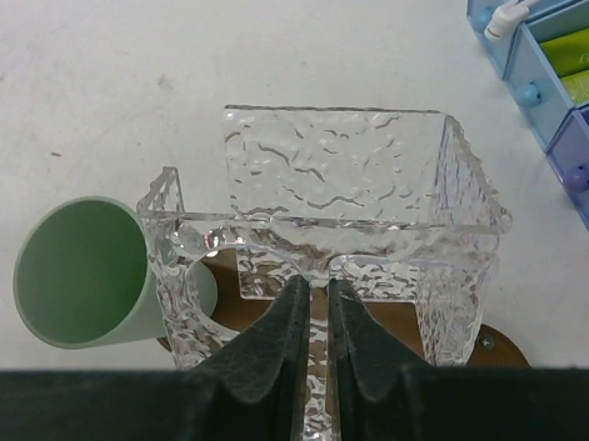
<question>Could you estimate how far the mint-green cup seen at (79,274) is from the camera?
[1] 7.8 inches [2] 4.6 inches [3] 13.1 inches</question>
<answer>3</answer>
<question>The point at (367,341) from the mint-green cup seen at (79,274), distance?
[1] 6.3 inches [2] 20.3 inches [3] 11.3 inches</question>
<answer>3</answer>
<question>Compute the depth of the holder seen at (344,174) in camera coordinates.
[1] 15.1 inches [2] 8.0 inches [3] 4.2 inches</question>
<answer>2</answer>
<question>Which one is deeper in the image, the table seen at (119,41) or the point at (131,439)?
[1] the point at (131,439) [2] the table seen at (119,41)</question>
<answer>2</answer>
<question>What is the distance between the camera and the point at (236,38)?
[1] 19.2 inches [2] 13.5 inches</question>
<answer>1</answer>
<question>ok so the point at (367,341) and the point at (161,43), which one is further away from the camera in this shot
[1] the point at (367,341) [2] the point at (161,43)</question>
<answer>2</answer>
